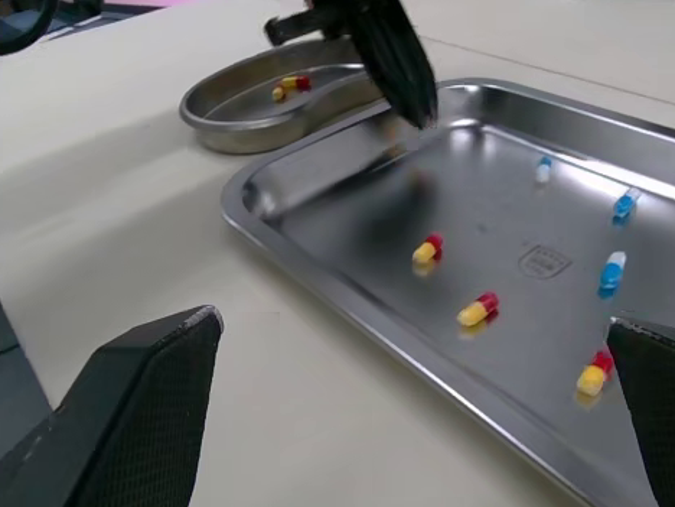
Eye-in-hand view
### Point column 156, row 273 farther than point column 117, row 457 by, in inches?
About 9.7 inches

### Looking at this photo, would you say point column 94, row 149 is nearer to the camera than point column 302, row 334? Answer yes or no.
No

### Find the depth of point column 651, row 347. Answer in inches.
About 3.4 inches

### I need to know if point column 648, row 383 is closer than 2 inches to the camera. Answer yes or no.
No

### Estimate the camera's range to point column 658, row 213. Answer in inches.
About 11.1 inches

### Next, the distance between point column 94, row 149 and point column 156, row 273. Answer in inches.
About 7.4 inches

### Taking depth into account, what's the distance between point column 117, row 457 and point column 302, row 334, in inches?
About 7.5 inches

